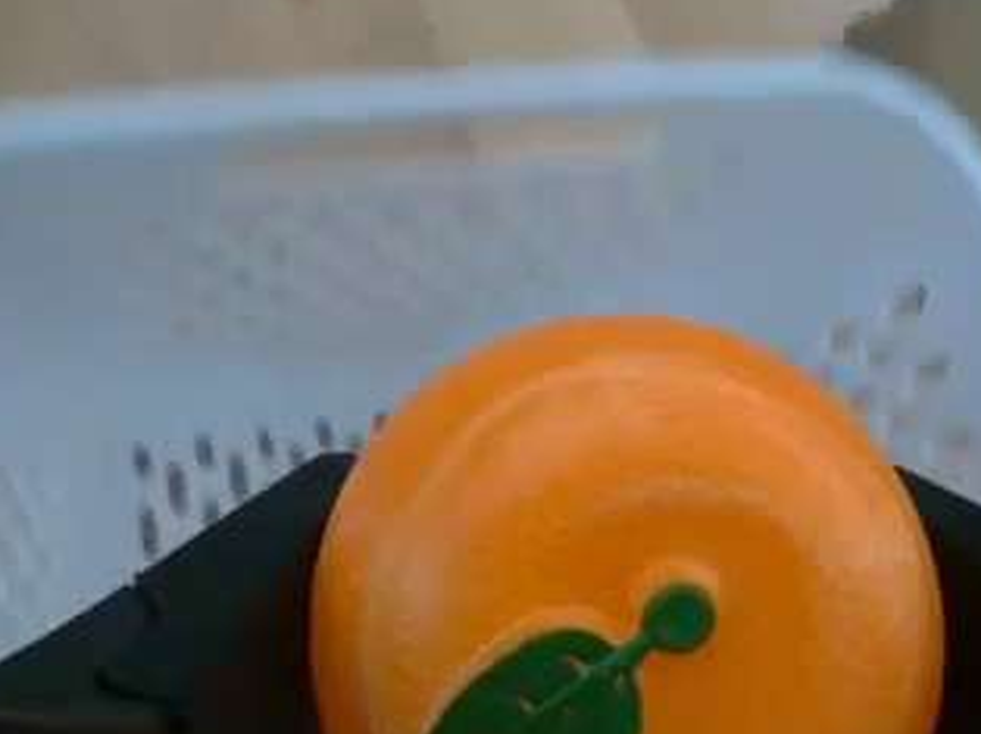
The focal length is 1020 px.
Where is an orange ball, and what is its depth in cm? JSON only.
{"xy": [620, 463], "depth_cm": 7.3}
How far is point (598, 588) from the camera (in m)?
0.072
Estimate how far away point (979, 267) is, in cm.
14.0
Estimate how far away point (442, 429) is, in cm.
7.6
